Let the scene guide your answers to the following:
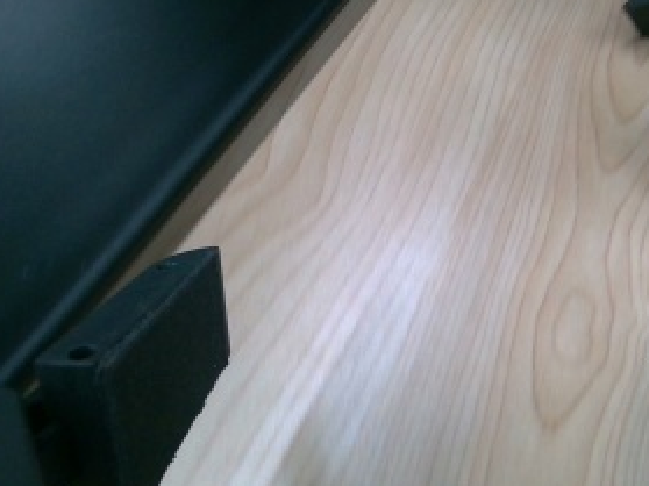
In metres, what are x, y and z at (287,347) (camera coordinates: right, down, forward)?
(-0.011, 0.032, 0.159)

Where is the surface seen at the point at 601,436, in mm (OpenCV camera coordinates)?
(78, 55, 134)

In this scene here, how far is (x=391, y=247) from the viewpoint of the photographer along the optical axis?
0.175 m

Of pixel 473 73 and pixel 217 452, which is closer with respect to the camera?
pixel 217 452

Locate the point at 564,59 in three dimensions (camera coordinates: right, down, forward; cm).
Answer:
(10.8, -8.3, 21.6)

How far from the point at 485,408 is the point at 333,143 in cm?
11.4

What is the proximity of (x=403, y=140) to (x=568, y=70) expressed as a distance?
8.5cm

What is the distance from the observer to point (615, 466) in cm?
13.0

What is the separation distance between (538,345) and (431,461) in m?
0.049

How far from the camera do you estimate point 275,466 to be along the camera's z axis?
0.460ft

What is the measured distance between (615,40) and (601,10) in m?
0.023

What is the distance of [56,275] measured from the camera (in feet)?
0.562

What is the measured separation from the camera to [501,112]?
0.672 ft

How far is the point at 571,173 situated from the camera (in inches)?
7.31

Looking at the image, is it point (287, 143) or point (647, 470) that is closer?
point (647, 470)

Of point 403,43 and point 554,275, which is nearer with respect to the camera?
point 554,275

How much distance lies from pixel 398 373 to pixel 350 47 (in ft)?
0.495

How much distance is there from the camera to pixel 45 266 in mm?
174

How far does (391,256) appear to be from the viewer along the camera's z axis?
173mm

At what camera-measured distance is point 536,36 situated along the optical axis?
225 mm

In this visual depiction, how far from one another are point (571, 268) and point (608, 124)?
7.4 cm
